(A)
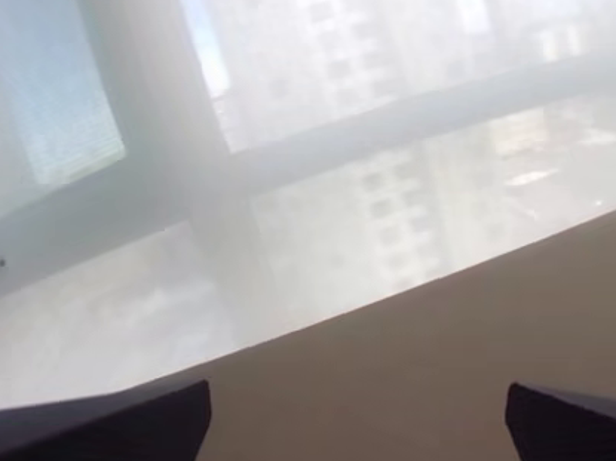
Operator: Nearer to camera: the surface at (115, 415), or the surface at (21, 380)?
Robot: the surface at (115, 415)
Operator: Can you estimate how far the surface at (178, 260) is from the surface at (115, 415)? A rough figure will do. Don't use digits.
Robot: sixty-six centimetres
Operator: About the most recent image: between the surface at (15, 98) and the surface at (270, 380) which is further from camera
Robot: the surface at (15, 98)
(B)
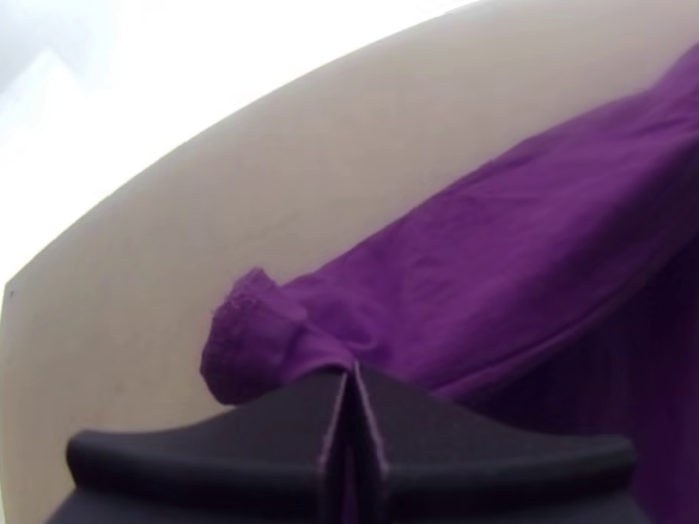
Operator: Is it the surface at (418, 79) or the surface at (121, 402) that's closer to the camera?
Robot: the surface at (121, 402)
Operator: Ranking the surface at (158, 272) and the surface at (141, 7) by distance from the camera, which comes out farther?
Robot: the surface at (141, 7)
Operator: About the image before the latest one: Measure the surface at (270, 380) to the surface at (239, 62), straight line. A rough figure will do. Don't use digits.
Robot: forty-one centimetres
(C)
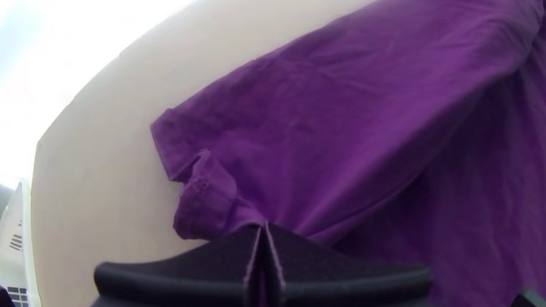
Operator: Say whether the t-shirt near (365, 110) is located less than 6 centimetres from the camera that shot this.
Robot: no
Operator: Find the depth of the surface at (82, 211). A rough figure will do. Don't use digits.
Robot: nineteen centimetres
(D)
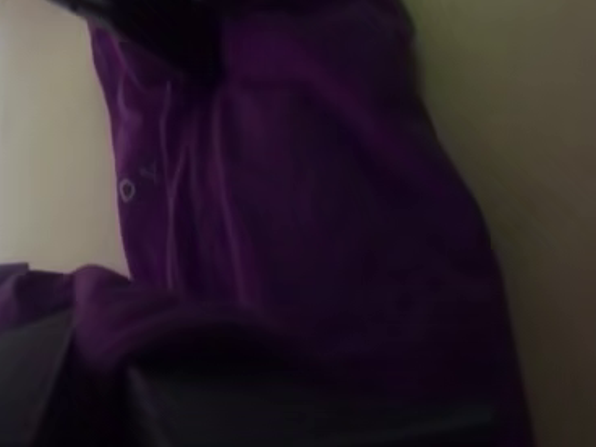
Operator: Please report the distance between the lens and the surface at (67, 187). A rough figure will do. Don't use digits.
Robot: thirty-five centimetres
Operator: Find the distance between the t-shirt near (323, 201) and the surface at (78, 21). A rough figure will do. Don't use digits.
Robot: twenty-nine centimetres
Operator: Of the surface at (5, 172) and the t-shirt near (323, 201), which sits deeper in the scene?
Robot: the surface at (5, 172)
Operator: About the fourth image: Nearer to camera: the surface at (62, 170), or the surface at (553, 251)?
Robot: the surface at (553, 251)
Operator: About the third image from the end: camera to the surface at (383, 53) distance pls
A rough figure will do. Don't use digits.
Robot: thirty centimetres
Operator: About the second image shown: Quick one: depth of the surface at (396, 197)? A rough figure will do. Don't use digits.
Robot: twenty-two centimetres
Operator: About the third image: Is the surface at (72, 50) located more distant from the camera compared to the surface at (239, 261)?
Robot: yes
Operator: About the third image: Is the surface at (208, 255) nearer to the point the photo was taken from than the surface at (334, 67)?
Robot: yes
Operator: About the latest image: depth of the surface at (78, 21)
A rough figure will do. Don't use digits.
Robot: thirty-seven centimetres
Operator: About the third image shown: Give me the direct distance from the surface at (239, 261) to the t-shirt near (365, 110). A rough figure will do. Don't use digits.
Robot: twelve centimetres
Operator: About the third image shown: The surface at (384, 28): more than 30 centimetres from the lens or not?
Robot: no
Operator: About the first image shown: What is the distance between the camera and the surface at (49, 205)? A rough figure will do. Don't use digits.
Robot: sixty-seven centimetres
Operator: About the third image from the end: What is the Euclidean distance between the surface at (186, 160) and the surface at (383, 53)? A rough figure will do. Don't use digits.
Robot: eighteen centimetres
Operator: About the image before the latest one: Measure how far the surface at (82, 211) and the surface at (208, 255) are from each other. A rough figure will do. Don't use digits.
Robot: twenty-one centimetres
